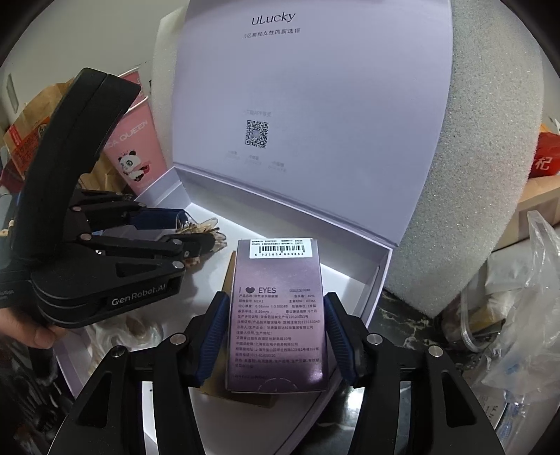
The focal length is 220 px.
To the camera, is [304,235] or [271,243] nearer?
[271,243]

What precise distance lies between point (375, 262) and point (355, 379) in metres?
0.095

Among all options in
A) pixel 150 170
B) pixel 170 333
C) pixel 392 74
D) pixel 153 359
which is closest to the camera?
pixel 153 359

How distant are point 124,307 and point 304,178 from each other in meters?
0.128

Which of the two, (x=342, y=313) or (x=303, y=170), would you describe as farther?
(x=303, y=170)

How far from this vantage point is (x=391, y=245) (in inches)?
4.90

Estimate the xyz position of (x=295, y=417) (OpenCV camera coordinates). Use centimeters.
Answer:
(1.2, 13.1, 10.7)

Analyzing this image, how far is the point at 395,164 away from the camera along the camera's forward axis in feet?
0.343

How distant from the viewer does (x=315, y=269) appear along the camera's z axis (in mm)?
123

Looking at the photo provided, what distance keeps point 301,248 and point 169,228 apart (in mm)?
125

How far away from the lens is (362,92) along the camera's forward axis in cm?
9.6

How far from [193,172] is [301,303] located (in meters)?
0.160

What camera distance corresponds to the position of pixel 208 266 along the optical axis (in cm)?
19.2

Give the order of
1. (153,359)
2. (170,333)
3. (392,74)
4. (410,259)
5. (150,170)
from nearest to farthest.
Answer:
1. (153,359)
2. (392,74)
3. (410,259)
4. (170,333)
5. (150,170)

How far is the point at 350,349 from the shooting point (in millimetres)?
69

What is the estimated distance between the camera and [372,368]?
5.9 centimetres

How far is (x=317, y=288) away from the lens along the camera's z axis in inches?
4.54

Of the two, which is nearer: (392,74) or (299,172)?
(392,74)

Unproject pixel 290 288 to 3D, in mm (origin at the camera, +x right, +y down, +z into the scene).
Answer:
(6, 34, 115)

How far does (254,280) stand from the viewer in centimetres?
11.8

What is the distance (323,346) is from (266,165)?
0.122 metres

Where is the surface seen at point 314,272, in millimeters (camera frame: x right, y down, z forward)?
(20, 26, 122)
